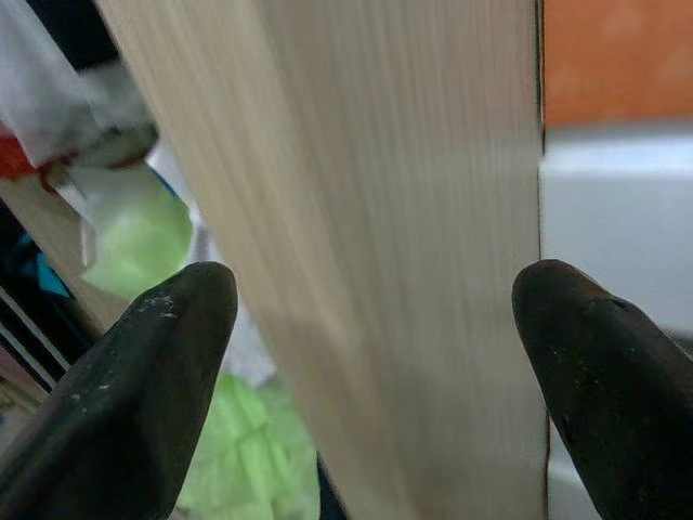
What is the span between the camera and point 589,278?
8.6cm

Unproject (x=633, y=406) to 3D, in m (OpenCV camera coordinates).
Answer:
(0.040, 0.021, 0.063)

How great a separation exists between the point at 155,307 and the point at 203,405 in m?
0.021

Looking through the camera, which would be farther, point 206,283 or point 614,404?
point 206,283

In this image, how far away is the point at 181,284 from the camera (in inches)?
3.16

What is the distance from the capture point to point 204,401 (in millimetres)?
81

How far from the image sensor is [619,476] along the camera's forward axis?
0.066 metres

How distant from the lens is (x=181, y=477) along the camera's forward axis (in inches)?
2.80

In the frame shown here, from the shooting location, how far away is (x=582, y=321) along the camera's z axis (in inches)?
2.94

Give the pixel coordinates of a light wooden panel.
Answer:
(368, 217)

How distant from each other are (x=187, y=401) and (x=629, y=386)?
68 millimetres

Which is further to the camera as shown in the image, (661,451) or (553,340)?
(553,340)

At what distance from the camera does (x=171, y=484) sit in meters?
0.067

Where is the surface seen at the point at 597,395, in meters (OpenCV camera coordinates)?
(0.039, 0.022, 0.070)

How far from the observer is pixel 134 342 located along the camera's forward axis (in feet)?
0.211
